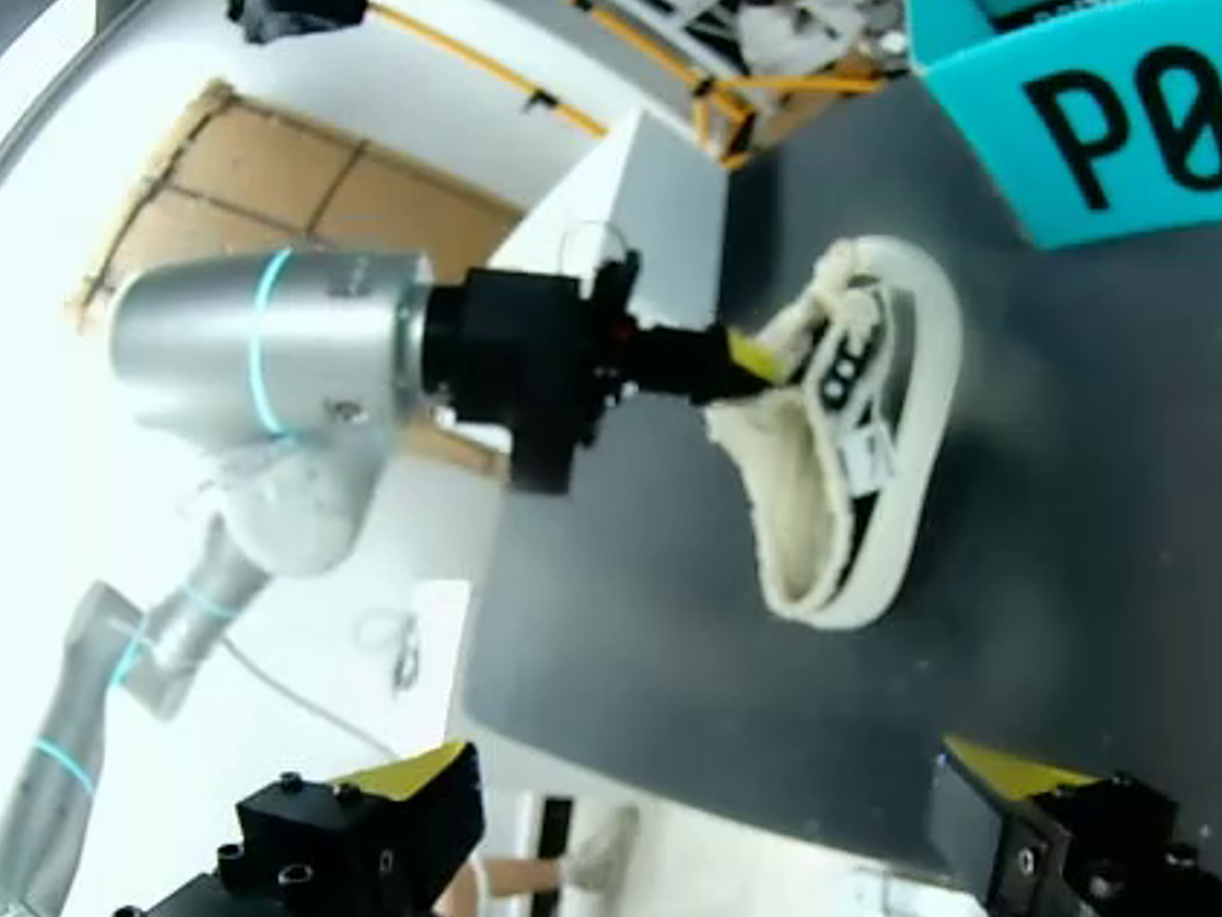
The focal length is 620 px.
> If someone said the shoe at [596, 863] is to the right of the sneaker at [834, 451] in this photo, would they be right?
No
> Suppose a fan blew on the shoebox at [1130, 97] from the side that faces away from the centre of the picture. Which way would it get pushed, right or left?
Left
> To crop this photo so the shoe at [596, 863] stays in but the shoebox at [1130, 97] is cut off, which side should I trim from, right or left?
Right
> Someone says the shoe at [596, 863] is nearer to the camera than the sneaker at [834, 451]. Are they right?
No
> If a printer prints this photo starting from its top edge, which of the shoe at [596, 863] or the sneaker at [834, 451] gets printed first?
The sneaker
